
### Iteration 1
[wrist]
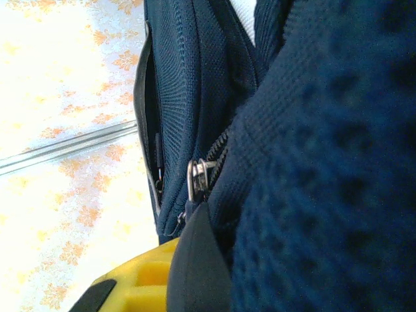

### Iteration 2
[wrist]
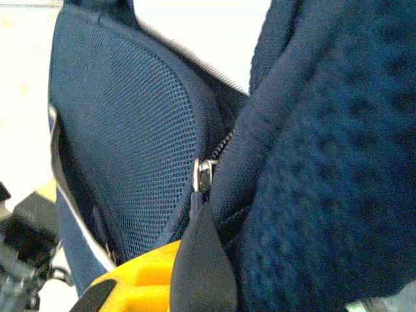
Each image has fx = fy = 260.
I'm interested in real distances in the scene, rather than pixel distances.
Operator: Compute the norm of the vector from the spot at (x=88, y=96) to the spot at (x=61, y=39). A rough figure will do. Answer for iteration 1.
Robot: About 0.17 metres.
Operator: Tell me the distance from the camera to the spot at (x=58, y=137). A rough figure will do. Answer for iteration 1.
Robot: 0.66 metres, roughly.
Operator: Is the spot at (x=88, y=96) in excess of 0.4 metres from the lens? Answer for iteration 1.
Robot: yes
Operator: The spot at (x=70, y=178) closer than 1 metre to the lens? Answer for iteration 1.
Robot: yes
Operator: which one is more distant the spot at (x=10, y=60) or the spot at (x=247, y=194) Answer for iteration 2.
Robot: I'd go with the spot at (x=10, y=60).
